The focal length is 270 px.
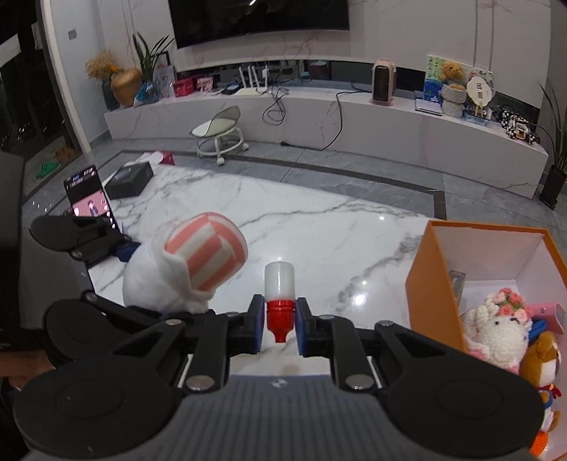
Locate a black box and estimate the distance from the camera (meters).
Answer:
(128,176), 0.588 meters

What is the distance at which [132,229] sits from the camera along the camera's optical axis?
1.649ft

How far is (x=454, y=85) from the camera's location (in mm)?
1039

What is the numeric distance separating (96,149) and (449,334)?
299.7 centimetres

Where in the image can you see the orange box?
(434, 285)

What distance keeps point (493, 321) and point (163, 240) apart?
0.930 feet

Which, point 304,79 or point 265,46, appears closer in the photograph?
point 265,46

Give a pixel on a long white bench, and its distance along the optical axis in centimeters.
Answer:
(358,125), 133.9 centimeters

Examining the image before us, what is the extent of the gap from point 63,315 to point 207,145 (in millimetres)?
1694

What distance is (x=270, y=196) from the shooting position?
21.04 inches

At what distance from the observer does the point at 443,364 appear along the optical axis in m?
0.057

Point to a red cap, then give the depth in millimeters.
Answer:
(280, 304), 135 millimeters

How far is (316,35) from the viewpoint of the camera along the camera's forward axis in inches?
50.81

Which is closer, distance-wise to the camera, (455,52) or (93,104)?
(455,52)

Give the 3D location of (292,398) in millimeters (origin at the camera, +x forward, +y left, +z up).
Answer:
(51, -2, -36)

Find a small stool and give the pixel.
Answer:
[220, 132]

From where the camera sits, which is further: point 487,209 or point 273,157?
point 273,157

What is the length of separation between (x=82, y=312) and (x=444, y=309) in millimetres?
281

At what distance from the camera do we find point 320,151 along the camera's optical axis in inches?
59.51

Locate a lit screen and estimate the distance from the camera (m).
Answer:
(91, 205), 0.405 m

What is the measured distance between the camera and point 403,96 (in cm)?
137.0

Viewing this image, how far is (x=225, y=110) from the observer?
4.543 ft

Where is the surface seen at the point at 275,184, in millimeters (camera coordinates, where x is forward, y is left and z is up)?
(566, 16, 97)
